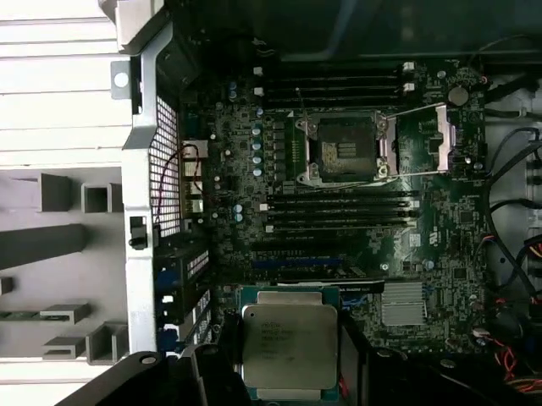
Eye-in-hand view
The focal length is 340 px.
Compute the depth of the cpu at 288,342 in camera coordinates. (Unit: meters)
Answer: 0.15 m
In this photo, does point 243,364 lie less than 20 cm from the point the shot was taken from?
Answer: Yep
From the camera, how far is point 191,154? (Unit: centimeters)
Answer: 32 cm
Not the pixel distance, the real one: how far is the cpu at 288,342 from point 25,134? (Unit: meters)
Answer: 0.38 m
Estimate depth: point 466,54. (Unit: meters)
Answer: 0.34 m
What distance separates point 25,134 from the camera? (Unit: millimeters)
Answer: 369 mm
